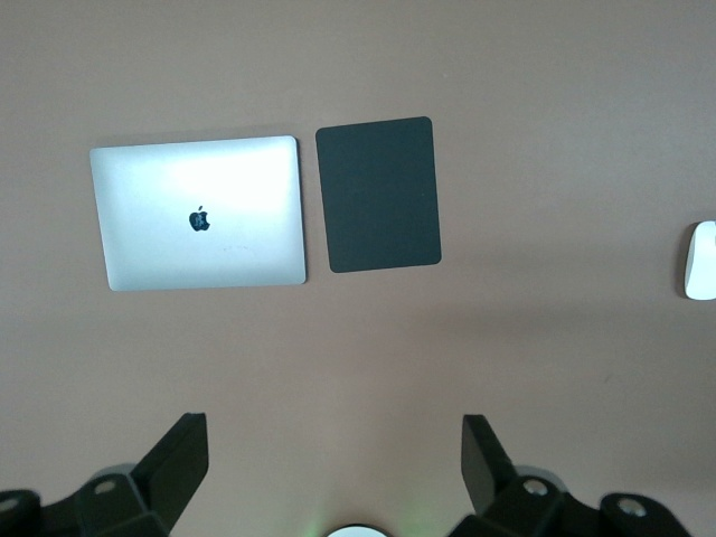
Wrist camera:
Question: How far away does the spot at pixel (247, 107) sit from the point where this was shot?
Answer: Along the camera's viewing axis, the spot at pixel (247, 107) is 61.1 cm out.

Question: How far away does the spot at pixel (686, 453) sit from the point where this was shot?
Answer: Along the camera's viewing axis, the spot at pixel (686, 453) is 66.9 cm out.

Question: How far away does the spot at pixel (322, 128) sit from the point where this was shot?
Answer: Along the camera's viewing axis, the spot at pixel (322, 128) is 61.1 cm out.

Question: How far away does the spot at pixel (414, 480) sit from the point where this was shot?
Answer: Along the camera's viewing axis, the spot at pixel (414, 480) is 69.6 cm out.

Question: How far away does the spot at pixel (56, 319) sit from the point where this was shot?
Answer: Along the camera's viewing axis, the spot at pixel (56, 319) is 67.5 cm out.

Question: How far away does the spot at pixel (383, 253) sit from the point where this was shot?
Answer: Along the camera's viewing axis, the spot at pixel (383, 253) is 63.6 cm out.

Question: Give me the range from the camera to the spot at pixel (403, 460).
Answer: The camera sees the spot at pixel (403, 460) at a depth of 69.1 cm.

Question: Calculate the distance from the spot at pixel (247, 107) to the spot at pixel (322, 128).
Answer: Taking depth into account, the spot at pixel (247, 107) and the spot at pixel (322, 128) are 11.0 cm apart.

